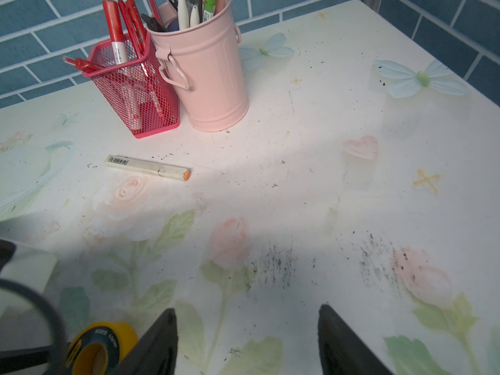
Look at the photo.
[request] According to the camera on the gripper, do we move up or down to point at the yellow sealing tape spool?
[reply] Down, in the image.
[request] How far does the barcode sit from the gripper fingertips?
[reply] Close to 11.0 inches.
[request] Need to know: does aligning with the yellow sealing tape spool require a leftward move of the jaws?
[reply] yes
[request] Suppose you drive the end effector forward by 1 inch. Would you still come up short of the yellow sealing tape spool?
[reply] yes
